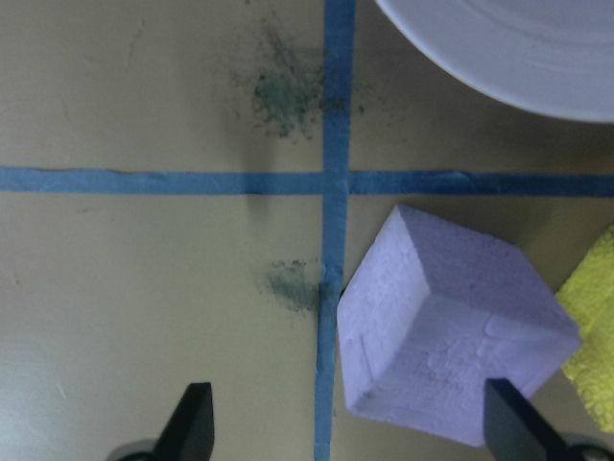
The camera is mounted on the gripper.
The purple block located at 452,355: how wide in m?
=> 0.087 meters.
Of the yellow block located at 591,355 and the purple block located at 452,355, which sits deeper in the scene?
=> The yellow block.
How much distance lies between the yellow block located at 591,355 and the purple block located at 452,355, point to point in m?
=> 0.076 meters.
